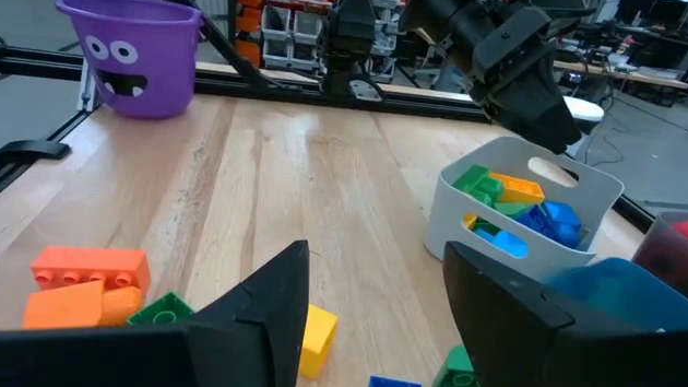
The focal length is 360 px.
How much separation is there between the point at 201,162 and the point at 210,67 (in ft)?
1.039

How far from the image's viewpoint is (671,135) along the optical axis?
3949mm

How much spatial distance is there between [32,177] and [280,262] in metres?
0.389

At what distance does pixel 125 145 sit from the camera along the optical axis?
419 millimetres

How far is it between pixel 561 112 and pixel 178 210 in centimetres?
34.3

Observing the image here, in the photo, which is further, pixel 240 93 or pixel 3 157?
pixel 240 93

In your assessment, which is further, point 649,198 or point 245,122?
point 649,198

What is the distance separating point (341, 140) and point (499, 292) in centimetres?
46.5

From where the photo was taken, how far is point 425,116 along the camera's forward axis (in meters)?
0.670

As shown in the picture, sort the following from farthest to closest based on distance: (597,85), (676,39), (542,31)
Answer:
(676,39) → (597,85) → (542,31)

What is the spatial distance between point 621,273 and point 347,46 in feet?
1.596

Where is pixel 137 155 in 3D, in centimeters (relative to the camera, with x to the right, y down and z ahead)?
(-23.7, -4.3, 40.6)

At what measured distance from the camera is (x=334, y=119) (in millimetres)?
584

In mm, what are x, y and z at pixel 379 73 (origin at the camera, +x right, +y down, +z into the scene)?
(223, -752, 2231)

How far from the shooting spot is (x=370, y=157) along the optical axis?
495 mm

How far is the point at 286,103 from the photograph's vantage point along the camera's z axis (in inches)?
23.93

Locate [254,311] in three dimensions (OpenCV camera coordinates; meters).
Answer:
(-0.016, 0.021, 0.064)

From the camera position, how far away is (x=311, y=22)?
7.164 ft

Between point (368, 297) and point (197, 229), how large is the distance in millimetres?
167

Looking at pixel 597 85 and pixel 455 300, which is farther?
pixel 597 85

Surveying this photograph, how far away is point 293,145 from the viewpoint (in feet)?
1.592

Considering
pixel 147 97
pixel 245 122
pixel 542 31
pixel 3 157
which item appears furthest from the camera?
pixel 245 122

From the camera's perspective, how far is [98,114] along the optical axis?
47.1cm
